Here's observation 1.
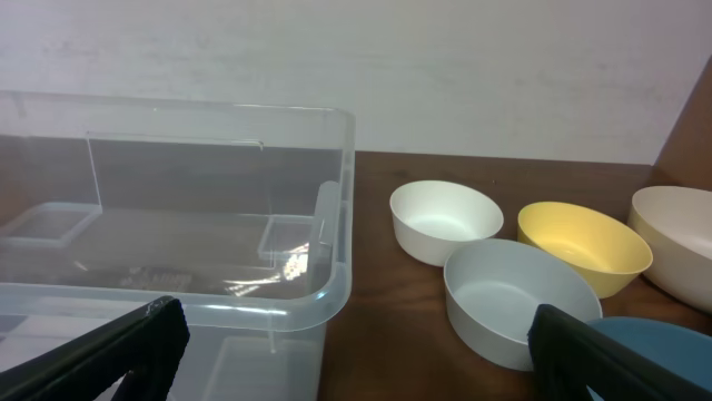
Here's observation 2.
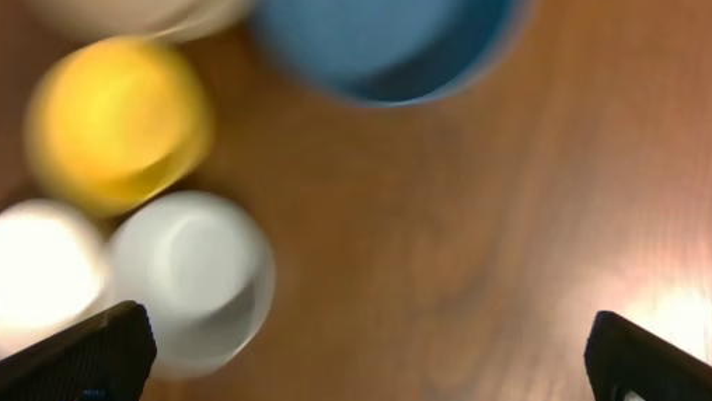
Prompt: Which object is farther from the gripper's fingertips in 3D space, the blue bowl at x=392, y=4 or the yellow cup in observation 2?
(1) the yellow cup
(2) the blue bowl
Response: (1)

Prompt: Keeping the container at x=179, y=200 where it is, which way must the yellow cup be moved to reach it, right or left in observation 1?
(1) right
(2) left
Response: (2)

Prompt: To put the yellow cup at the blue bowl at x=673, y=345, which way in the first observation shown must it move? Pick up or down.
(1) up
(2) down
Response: (2)

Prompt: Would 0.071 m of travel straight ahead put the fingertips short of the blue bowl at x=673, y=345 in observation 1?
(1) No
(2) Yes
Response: (2)

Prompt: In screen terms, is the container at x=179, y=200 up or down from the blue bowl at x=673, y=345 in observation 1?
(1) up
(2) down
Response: (1)

